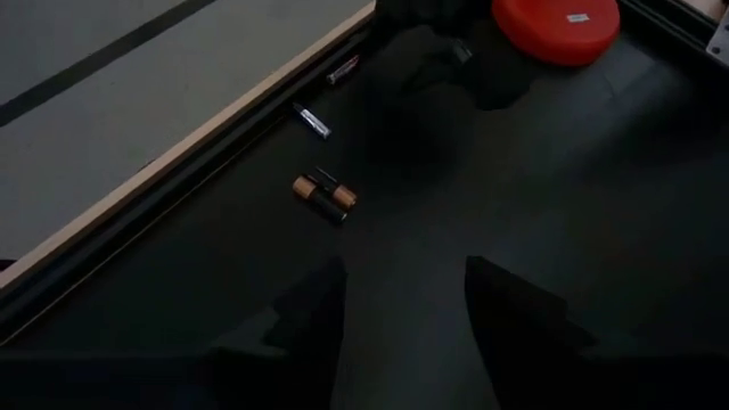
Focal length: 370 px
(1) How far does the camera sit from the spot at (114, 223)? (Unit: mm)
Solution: 265 millimeters
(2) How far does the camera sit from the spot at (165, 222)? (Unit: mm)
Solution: 282 millimeters
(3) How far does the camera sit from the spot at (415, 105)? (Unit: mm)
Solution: 358 millimeters
